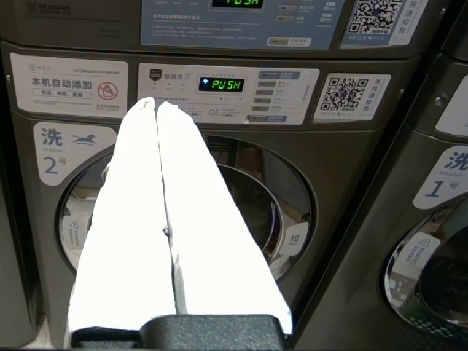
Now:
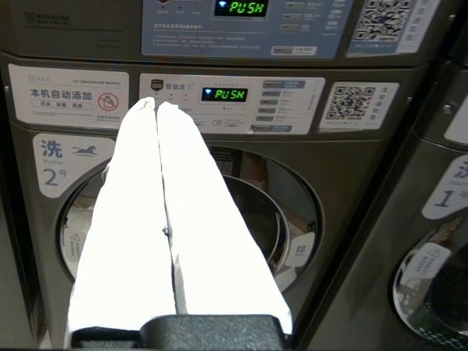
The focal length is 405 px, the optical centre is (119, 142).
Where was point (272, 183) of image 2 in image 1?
[267, 174]
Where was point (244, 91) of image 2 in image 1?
[240, 81]
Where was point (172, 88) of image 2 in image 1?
[170, 78]
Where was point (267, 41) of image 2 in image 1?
[263, 32]
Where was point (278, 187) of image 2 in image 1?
[273, 177]
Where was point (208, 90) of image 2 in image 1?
[205, 80]
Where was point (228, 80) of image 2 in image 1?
[225, 70]
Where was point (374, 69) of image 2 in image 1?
[368, 61]
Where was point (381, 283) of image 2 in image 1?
[374, 271]
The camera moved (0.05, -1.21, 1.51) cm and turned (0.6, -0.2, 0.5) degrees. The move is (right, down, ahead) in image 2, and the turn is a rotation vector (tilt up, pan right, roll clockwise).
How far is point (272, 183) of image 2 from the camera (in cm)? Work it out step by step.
Same point in image 1: (267, 174)
Lens distortion: small
Without the rotation = (267, 174) rotated by (-0.6, 0.2, -0.5) degrees = (269, 177)
Shift in y = 177 - 183 = -6 px, too small to triangulate
Estimated depth ≈ 74.0 cm
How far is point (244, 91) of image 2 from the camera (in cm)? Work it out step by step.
Same point in image 1: (240, 81)
Lens distortion: small
Without the rotation = (240, 81) rotated by (-0.6, 0.2, -0.5) degrees = (241, 84)
Shift in y = 84 - 91 = -7 px, too small to triangulate
Estimated depth ≈ 61.7 cm
